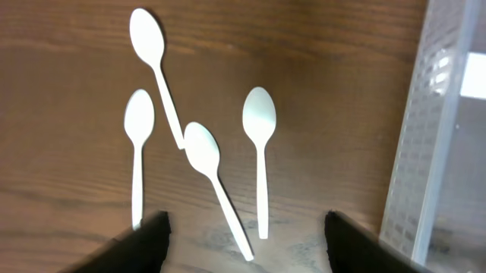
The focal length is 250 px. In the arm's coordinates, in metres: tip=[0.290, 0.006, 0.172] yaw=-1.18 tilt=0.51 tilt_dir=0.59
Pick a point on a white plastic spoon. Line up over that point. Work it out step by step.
White plastic spoon: pixel (259, 108)
Going straight down, the gripper lands at: (261, 174)
Offset right in the picture ≈ -0.003 m
Offset up in the picture ≈ 0.075 m
Picture right, in the arm's axes = (cos(yaw), sin(yaw)) = (cos(-1.18), sin(-1.18)) = (0.381, -0.925)
Picture up, in the arm's axes = (-sin(yaw), cos(yaw)) = (0.925, 0.381)
Move = offset right * picture right + offset up * picture up = -0.003 * (0.381, -0.925) + 0.075 * (0.925, 0.381) = (0.068, 0.031) m
Goal = tip + move = (0.290, 0.006) + (0.068, 0.031) = (0.358, 0.037) m
Distance to move = sqrt(0.068^2 + 0.031^2) = 0.075 m
Lined up already (within 0.02 m)? 0.075 >= 0.02, so no
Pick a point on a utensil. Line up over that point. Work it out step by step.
Utensil: pixel (201, 146)
Going straight down, the gripper lands at: (261, 174)
Offset right in the picture ≈ -0.069 m
Offset up in the picture ≈ 0.032 m
Picture right, in the arm's axes = (cos(yaw), sin(yaw)) = (cos(-1.18), sin(-1.18)) = (0.381, -0.925)
Picture up, in the arm's axes = (-sin(yaw), cos(yaw)) = (0.925, 0.381)
Move = offset right * picture right + offset up * picture up = -0.069 * (0.381, -0.925) + 0.032 * (0.925, 0.381) = (0.003, 0.076) m
Goal = tip + move = (0.290, 0.006) + (0.003, 0.076) = (0.293, 0.082) m
Distance to move = sqrt(0.003^2 + 0.076^2) = 0.076 m
Lined up already (within 0.02 m)? 0.076 >= 0.02, so no
